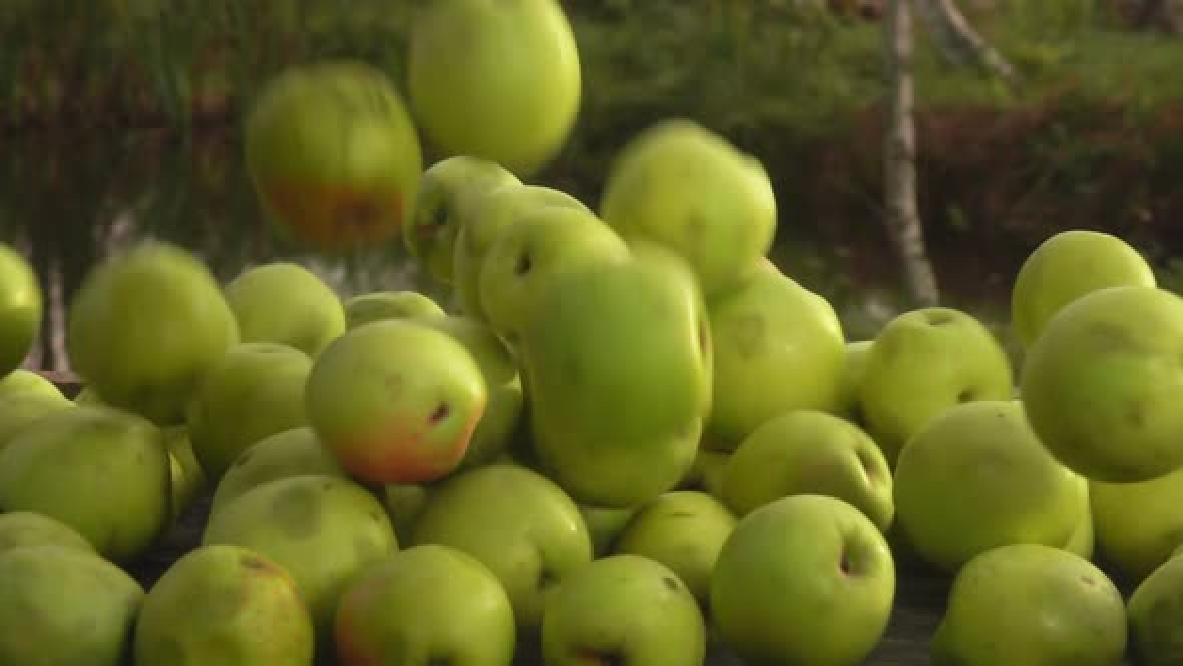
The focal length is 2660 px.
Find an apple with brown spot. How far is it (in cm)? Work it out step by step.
Position in the image: (396, 402)
Endpoints: (305, 394), (484, 410)
Size in the image = sqrt((484 - 305)**2 + (410 - 394)**2) = 180 px
True size ~ 7.3 cm
Depth = focal length * true size / size in the image = 2660 * 7.3 / 180 = 107.9 cm
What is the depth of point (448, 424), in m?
1.079
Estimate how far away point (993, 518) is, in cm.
114.3
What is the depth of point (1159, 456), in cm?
107.4
